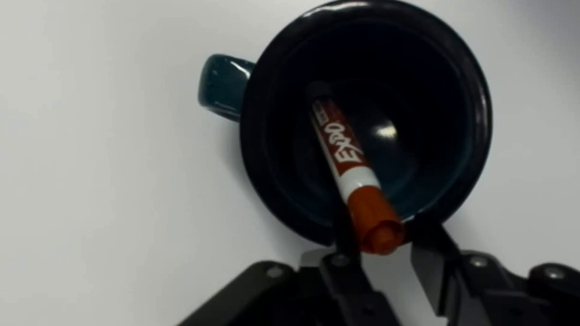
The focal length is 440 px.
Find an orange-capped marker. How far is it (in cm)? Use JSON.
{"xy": [379, 226], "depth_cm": 16.2}
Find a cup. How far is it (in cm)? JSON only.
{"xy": [370, 45], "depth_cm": 20.1}
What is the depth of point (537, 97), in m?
0.262
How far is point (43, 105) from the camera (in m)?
0.282
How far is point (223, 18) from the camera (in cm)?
27.1
